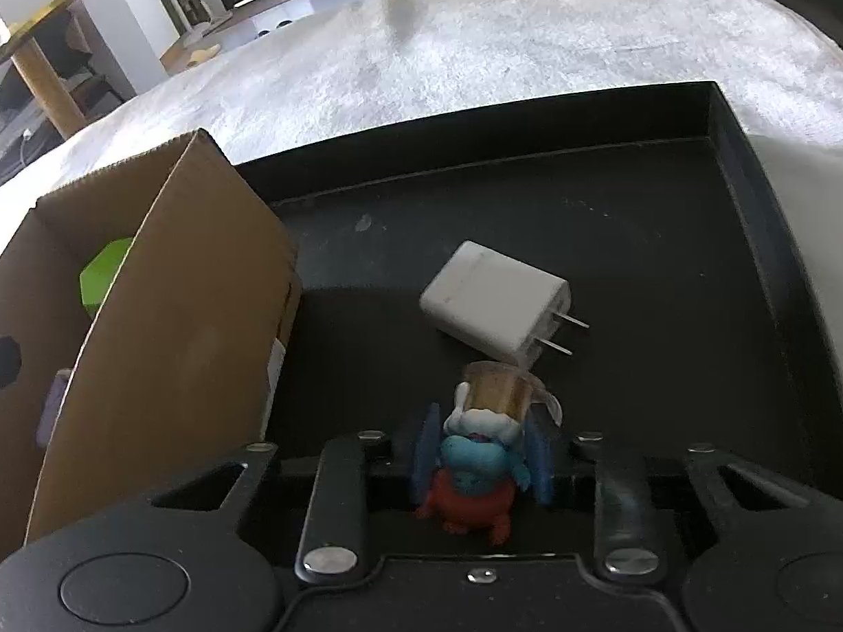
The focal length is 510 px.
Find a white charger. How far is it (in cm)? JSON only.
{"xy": [504, 306], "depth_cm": 18.4}
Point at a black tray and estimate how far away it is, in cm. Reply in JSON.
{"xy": [638, 195], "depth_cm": 22.6}
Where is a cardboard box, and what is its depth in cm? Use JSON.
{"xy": [168, 378], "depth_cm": 13.7}
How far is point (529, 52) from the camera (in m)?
0.348
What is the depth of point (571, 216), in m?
0.227
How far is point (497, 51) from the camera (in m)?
0.361
